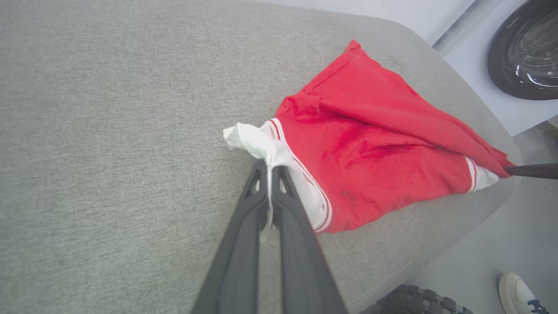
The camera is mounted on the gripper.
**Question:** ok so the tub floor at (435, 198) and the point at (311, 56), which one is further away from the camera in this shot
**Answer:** no tub floor in view

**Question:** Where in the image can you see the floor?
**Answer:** (501, 244)

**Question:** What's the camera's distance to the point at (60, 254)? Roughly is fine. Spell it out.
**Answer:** fourteen centimetres

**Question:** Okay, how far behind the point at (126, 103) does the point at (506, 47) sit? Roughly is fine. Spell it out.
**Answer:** sixty-five centimetres

